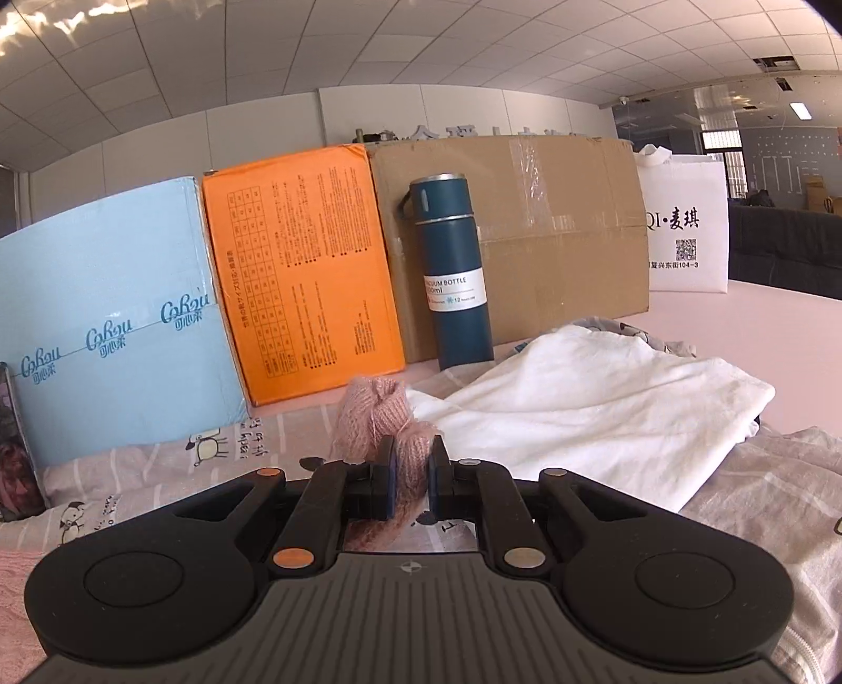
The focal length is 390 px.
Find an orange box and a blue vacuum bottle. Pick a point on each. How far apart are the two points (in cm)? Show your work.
Orange box: at (293, 224), depth ≈ 42.6 cm
Blue vacuum bottle: at (442, 212), depth ≈ 39.0 cm
Difference across the image ≈ 16.8 cm
Depth difference = 42.6 - 39.0 = 3.6 cm
Total distance = √(difference across the image² + depth difference²) = √(16.8² + 3.6²) = 17.2 cm
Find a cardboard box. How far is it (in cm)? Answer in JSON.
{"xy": [559, 212], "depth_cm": 49.4}
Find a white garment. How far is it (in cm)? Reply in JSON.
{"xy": [644, 421], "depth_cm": 21.0}
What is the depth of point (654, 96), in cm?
393.7
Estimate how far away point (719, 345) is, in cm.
38.1
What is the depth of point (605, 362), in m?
0.301
